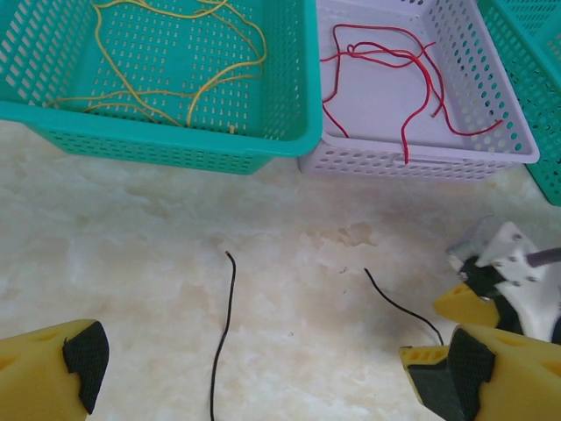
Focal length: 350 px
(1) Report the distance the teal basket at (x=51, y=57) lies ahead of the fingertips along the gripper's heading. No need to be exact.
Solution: The gripper's remaining advance to be level with the teal basket at (x=51, y=57) is 27 centimeters.
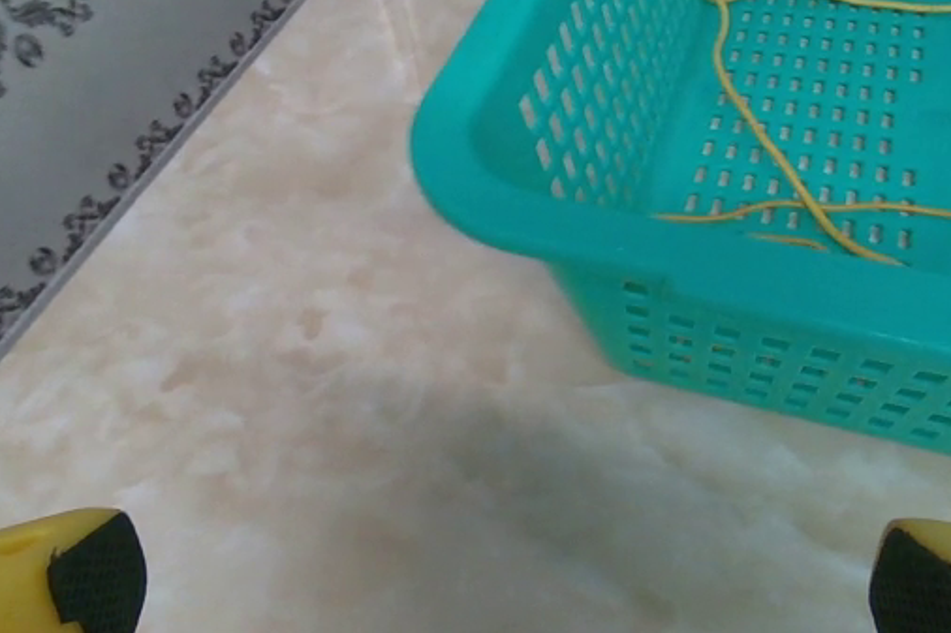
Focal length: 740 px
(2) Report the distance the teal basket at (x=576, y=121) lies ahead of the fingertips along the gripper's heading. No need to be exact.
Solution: The gripper's remaining advance to be level with the teal basket is 14 centimeters.
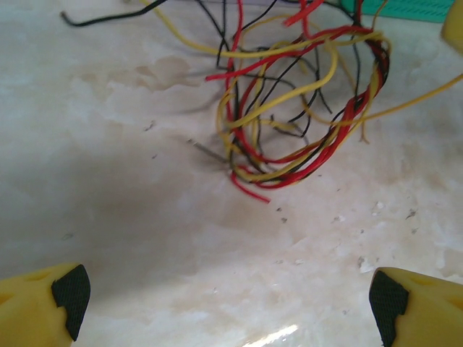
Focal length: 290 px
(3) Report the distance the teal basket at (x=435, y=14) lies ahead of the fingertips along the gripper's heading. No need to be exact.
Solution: The gripper's remaining advance to be level with the teal basket is 32 centimeters.
